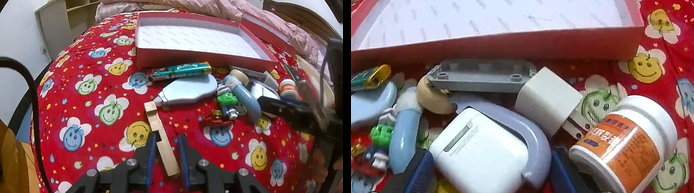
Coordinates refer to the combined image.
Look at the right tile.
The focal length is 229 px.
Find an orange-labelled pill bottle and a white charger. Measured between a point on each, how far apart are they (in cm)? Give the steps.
Orange-labelled pill bottle: pixel (625, 145), depth ~ 8.1 cm
White charger: pixel (547, 101), depth ~ 11.6 cm
Offset across the image ~ 3.2 cm
Depth offset = 11.6 - 8.1 = 3.5 cm
Distance = sqrt(offset across the image**2 + depth offset**2) = sqrt(3.2**2 + 3.5**2) = 4.7 cm
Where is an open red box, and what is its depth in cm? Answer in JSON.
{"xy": [492, 47], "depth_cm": 14.9}
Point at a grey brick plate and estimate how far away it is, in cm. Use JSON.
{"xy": [484, 76], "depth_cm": 13.7}
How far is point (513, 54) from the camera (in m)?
0.154
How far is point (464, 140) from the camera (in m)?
0.119
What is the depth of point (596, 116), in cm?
12.8
